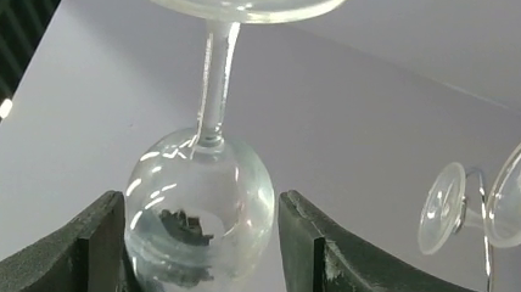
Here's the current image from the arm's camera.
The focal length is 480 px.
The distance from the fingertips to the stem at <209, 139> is 4cm.
